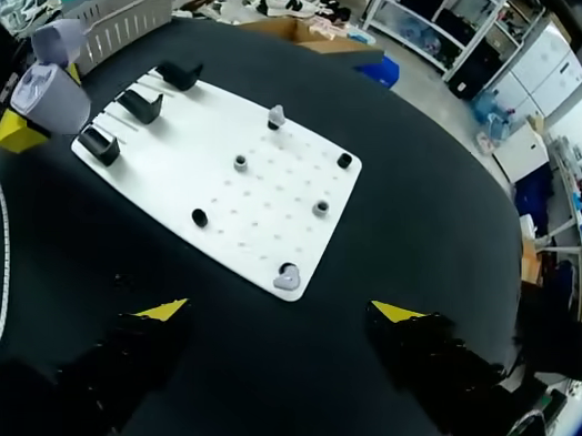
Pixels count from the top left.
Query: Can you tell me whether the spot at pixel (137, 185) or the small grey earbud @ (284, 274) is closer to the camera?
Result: The small grey earbud @ (284, 274).
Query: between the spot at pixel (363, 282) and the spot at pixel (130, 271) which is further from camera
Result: The spot at pixel (363, 282).
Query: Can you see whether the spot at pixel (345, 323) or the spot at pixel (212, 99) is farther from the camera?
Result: The spot at pixel (212, 99).
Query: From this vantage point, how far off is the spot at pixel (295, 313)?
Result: 17.8 cm.
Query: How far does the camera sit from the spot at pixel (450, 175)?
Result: 27.9 cm.
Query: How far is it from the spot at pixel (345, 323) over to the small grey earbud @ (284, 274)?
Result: 8.1 cm.
